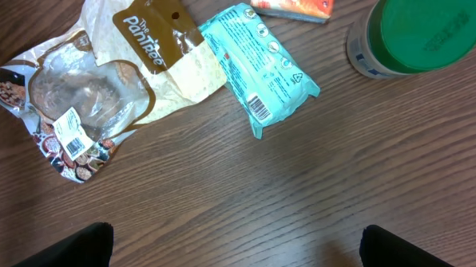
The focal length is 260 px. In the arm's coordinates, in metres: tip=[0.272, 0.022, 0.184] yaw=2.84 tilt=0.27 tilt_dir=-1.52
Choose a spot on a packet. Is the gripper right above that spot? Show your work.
Packet: at (271, 87)
Going straight down, the gripper lands at: (256, 143)
Offset right in the image ≈ 0.014 m
Offset up in the image ≈ 0.059 m
Image right, in the arm's axes = (cos(yaw), sin(yaw)) = (cos(2.84), sin(2.84)) = (-0.955, 0.297)
Image up, in the arm's axes = (-sin(yaw), cos(yaw)) = (-0.297, -0.955)
Move = offset right × image right + offset up × image up = 0.014 × (-0.955, 0.297) + 0.059 × (-0.297, -0.955) = (-0.031, -0.052) m
Target = tip + move = (0.272, 0.022) + (-0.031, -0.052) = (0.241, -0.030) m
Length of the move = √((-0.031)² + (-0.052)²) = 0.061 m
Lined up (within 0.02 m)? 0.061 ≥ 0.02, so no
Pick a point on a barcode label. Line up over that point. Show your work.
Barcode label: at (259, 108)
Going straight down, the gripper lands at: (256, 143)
Offset right in the image ≈ 0.003 m
Offset up in the image ≈ 0.039 m
Image right, in the arm's axes = (cos(yaw), sin(yaw)) = (cos(2.84), sin(2.84)) = (-0.955, 0.297)
Image up, in the arm's axes = (-sin(yaw), cos(yaw)) = (-0.297, -0.955)
Move = offset right × image right + offset up × image up = 0.003 × (-0.955, 0.297) + 0.039 × (-0.297, -0.955) = (-0.014, -0.036) m
Target = tip + move = (0.272, 0.022) + (-0.014, -0.036) = (0.258, -0.014) m
Length of the move = √((-0.014)² + (-0.036)²) = 0.039 m
Lined up before the move (within 0.02 m)? 0.039 ≥ 0.02, so no
